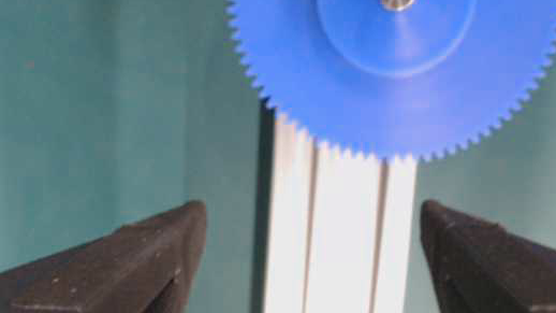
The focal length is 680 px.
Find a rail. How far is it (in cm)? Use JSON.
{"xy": [332, 289], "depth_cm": 33.4}
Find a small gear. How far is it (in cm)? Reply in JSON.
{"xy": [321, 86], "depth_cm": 25.4}
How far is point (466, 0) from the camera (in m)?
0.240
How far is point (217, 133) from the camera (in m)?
0.342
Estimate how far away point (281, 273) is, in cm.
33.3
